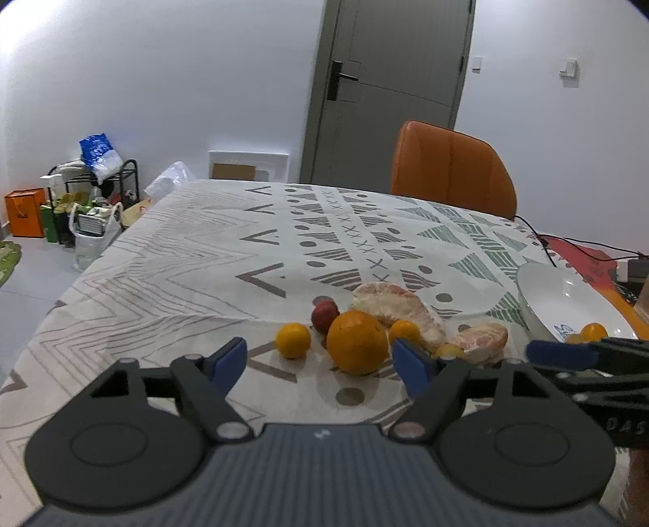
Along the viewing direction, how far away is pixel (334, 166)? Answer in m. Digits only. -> 1.7
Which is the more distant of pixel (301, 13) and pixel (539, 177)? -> pixel (301, 13)
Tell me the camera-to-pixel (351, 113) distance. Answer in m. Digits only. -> 1.5
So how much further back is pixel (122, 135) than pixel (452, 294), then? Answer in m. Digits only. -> 1.1
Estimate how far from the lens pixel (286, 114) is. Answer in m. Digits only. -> 1.5
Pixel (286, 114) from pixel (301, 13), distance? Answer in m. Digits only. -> 0.6
